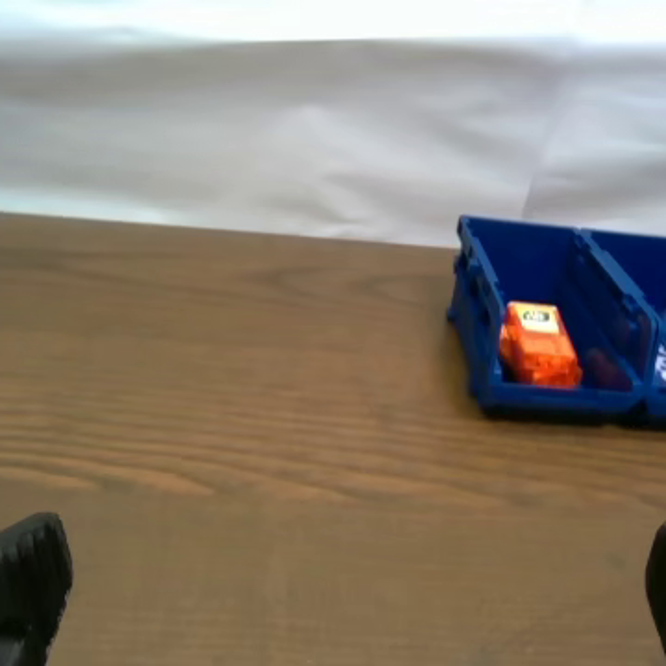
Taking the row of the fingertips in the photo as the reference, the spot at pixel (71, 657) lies below it.
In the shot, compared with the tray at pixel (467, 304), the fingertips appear lower.
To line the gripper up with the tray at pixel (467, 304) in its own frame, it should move 6.9 cm right and 10.9 cm down.
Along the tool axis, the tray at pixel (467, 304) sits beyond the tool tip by 35.1 cm.
